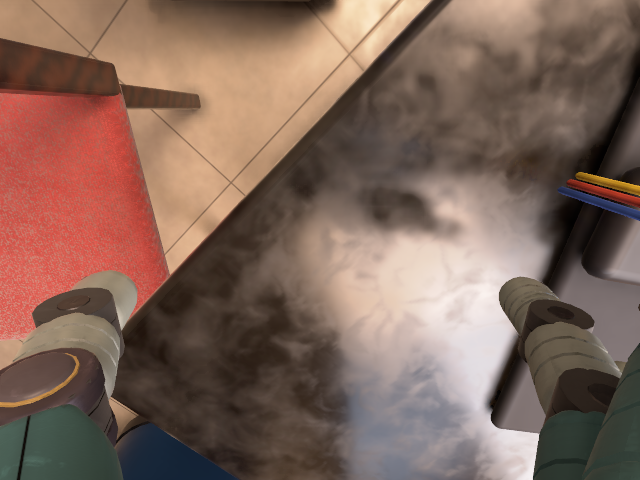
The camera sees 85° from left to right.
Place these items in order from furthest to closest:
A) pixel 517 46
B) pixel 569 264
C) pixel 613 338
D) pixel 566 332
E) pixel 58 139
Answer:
pixel 58 139
pixel 613 338
pixel 569 264
pixel 517 46
pixel 566 332

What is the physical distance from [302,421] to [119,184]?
0.474 meters

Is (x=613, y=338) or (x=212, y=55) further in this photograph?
(x=212, y=55)

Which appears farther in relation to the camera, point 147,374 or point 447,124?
point 147,374

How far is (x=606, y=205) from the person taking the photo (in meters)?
0.227

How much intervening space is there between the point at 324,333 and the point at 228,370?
0.107 m

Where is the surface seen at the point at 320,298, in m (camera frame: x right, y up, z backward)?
(0.000, -0.054, -0.322)

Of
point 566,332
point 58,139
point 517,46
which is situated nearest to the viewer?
point 566,332

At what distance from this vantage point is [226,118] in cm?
100.4

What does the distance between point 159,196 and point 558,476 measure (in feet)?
3.807

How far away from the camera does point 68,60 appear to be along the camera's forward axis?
17.59 inches

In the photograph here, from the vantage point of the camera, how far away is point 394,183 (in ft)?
0.934

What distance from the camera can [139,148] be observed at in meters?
1.035

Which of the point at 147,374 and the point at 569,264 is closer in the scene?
the point at 569,264

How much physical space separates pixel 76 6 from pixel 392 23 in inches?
32.68

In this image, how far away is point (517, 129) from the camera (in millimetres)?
270

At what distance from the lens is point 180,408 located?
0.370m

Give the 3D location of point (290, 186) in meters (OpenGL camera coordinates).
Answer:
(-0.024, 0.044, -0.286)

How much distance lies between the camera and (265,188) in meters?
0.288

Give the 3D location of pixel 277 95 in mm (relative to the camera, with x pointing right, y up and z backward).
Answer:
(-120, 409, -982)

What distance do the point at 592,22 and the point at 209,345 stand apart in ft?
1.335

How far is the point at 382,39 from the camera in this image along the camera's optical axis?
3.060ft

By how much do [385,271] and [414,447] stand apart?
223 millimetres
